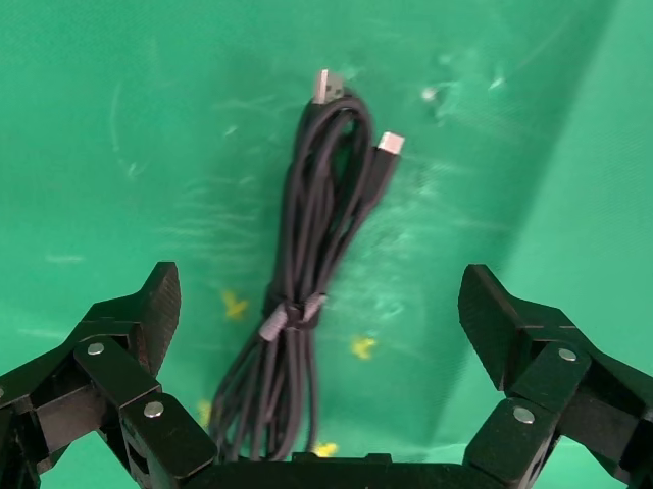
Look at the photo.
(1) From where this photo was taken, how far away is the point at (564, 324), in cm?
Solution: I'd estimate 12.3cm.
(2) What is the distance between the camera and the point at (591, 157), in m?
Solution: Estimated at 0.191m.
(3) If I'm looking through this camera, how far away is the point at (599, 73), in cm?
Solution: It's 18.3cm away.
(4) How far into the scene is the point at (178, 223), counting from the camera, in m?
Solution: 0.199m, roughly.
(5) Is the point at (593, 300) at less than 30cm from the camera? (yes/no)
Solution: yes
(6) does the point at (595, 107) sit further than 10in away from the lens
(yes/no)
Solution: no
